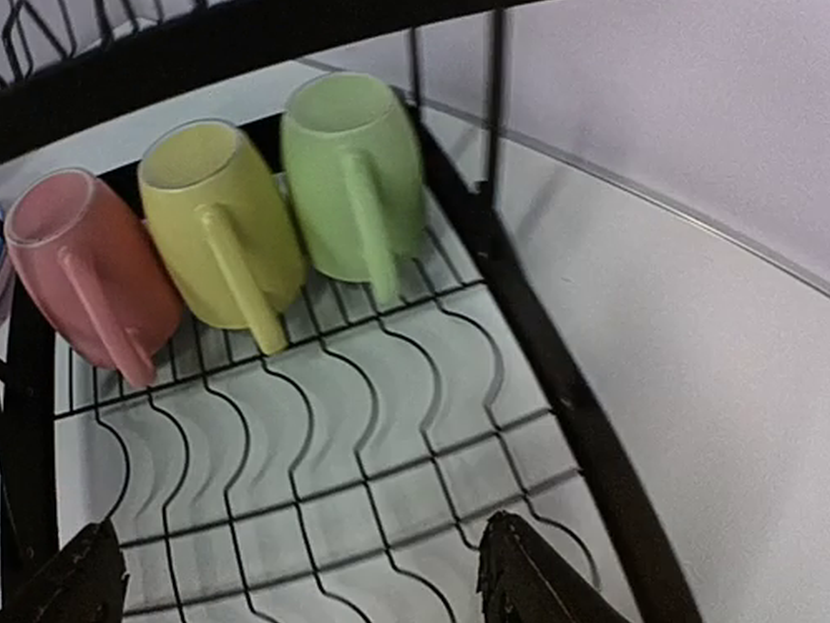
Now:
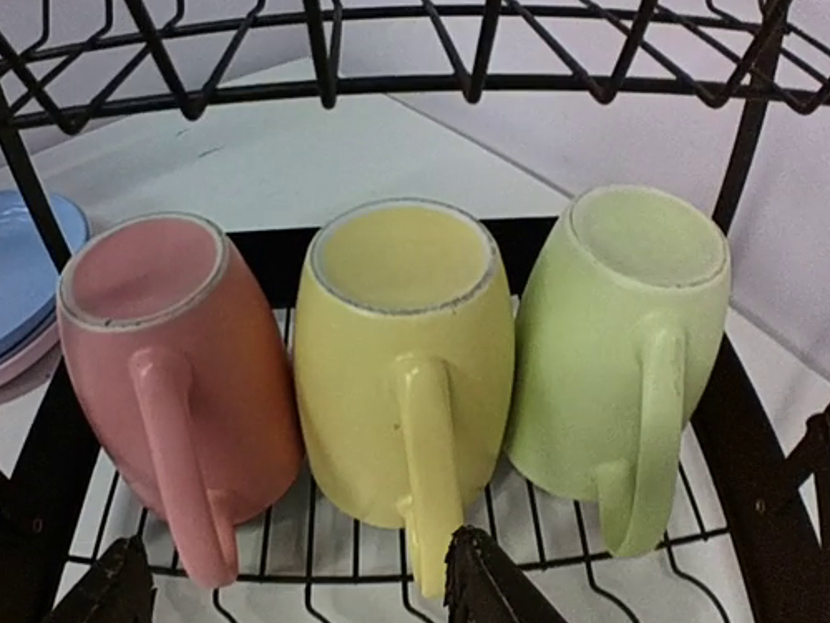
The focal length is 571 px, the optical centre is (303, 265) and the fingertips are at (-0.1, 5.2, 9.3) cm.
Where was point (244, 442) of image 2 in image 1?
[135, 297]
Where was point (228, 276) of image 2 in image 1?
[98, 195]
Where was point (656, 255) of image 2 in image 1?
[342, 113]
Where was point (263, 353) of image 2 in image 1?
[134, 238]
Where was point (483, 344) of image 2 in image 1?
[246, 190]
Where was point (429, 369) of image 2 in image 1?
[214, 211]
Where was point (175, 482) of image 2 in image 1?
[104, 325]
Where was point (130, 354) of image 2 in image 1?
[56, 253]
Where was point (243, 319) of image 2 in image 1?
[116, 219]
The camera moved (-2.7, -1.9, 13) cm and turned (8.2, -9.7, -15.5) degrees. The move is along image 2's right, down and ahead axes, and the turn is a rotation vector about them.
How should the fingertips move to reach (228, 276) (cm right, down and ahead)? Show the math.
In image 1: (98, 195)
Lens distortion: too large to triangulate
Estimated depth ≈ 16.7 cm
Right of the camera = (x - centre x) · depth / focal length = (228 - 303) · 16.7 / 571 = -2.2 cm
Down from the camera = (y - centre y) · depth / focal length = (276 - 265) · 16.7 / 571 = 0.3 cm
From the fingertips = (right, down, depth) - fingertips = (-2.2, 0.3, 16.7) - (-0.1, 5.2, 9.3) = (-2.1, -4.9, 7.4) cm
Is that point where the fingertips would close? no
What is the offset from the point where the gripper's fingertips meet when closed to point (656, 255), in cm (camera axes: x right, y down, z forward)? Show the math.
In image 1: (342, 113)
Lens distortion: too large to triangulate
Estimated depth ≈ 15.0 cm
Right of the camera ≈ 10.7 cm
Down from the camera ≈ -0.3 cm
From the fingertips = (right, down, depth) - fingertips = (10.7, -0.3, 15.0) - (-0.1, 5.2, 9.3) = (10.8, -5.5, 5.7) cm
Is that point where the fingertips would close? no
